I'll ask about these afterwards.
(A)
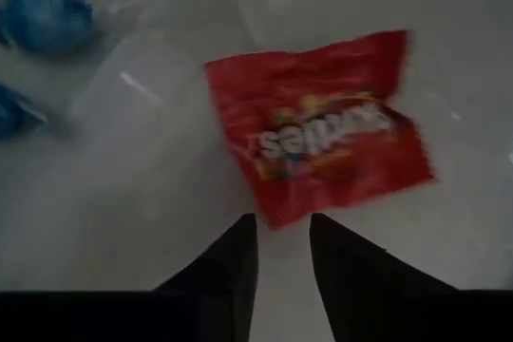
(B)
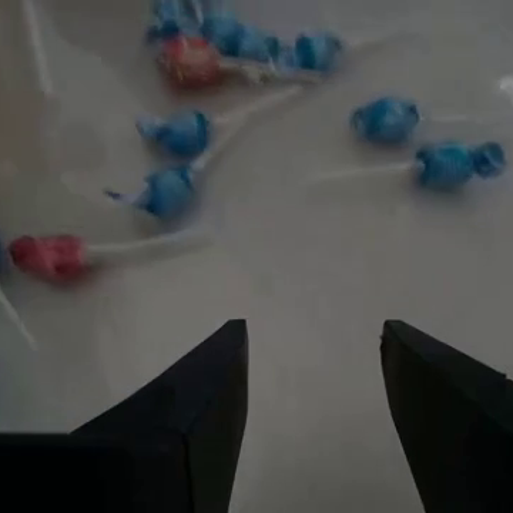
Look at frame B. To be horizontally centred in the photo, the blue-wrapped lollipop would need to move left.
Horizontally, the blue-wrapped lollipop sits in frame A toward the left.
